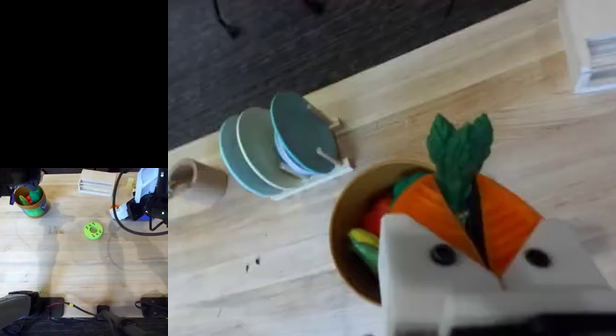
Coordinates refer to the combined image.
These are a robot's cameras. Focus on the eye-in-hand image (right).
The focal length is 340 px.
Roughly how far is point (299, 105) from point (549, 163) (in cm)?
30.4

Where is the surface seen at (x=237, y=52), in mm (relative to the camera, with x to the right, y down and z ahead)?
(-921, -693, 1982)

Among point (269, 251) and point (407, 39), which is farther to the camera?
point (407, 39)

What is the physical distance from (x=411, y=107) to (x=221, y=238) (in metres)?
0.339

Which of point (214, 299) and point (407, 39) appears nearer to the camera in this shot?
point (214, 299)

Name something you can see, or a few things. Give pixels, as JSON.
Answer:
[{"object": "vegetable", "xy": [459, 154]}]

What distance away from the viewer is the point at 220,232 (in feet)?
1.637

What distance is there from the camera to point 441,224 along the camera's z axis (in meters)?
0.134

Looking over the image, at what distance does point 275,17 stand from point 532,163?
198.2 cm

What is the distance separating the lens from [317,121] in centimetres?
44.7

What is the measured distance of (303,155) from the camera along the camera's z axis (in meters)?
0.390

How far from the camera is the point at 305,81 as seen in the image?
1.743 m

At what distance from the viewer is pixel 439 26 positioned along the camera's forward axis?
5.161ft

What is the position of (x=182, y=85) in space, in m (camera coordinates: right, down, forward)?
(-1.307, -0.516, 2.053)

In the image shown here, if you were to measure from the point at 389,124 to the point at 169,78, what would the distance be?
2248 millimetres

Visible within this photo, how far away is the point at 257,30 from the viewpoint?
1.978 metres

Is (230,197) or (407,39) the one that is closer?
(230,197)

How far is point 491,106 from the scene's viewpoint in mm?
431
